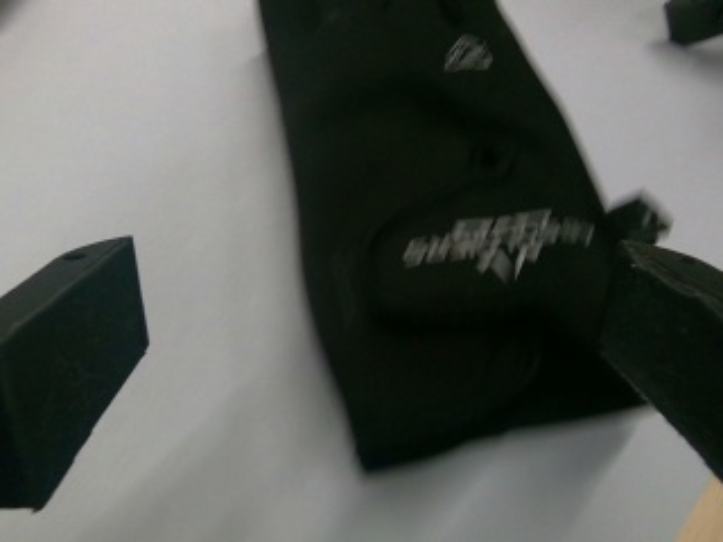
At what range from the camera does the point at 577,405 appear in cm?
12.0

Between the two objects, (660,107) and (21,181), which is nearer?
(21,181)

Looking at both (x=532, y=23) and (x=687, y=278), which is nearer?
(x=687, y=278)

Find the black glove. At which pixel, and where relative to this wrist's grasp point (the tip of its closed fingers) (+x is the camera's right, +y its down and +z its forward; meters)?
(428,213), offset (0.016, -0.010, 0.013)

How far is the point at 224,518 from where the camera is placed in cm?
13.2

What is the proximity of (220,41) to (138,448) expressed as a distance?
0.167 m

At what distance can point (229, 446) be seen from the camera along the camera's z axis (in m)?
0.140

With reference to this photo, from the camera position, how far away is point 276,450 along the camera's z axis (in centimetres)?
14.1

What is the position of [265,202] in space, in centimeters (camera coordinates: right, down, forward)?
(-3.5, -2.5, 17.8)

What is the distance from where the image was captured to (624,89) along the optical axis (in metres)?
0.221

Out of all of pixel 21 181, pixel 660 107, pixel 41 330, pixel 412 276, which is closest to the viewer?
pixel 41 330

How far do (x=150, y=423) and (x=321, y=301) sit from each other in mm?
66

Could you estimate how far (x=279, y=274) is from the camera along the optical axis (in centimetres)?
16.6

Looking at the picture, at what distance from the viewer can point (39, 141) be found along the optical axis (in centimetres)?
17.7

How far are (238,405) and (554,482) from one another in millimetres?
96

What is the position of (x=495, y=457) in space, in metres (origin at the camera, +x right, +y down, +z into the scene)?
(0.040, 0.056, 0.148)

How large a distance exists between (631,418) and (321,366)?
3.90 inches

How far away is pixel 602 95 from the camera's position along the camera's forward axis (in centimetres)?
21.7
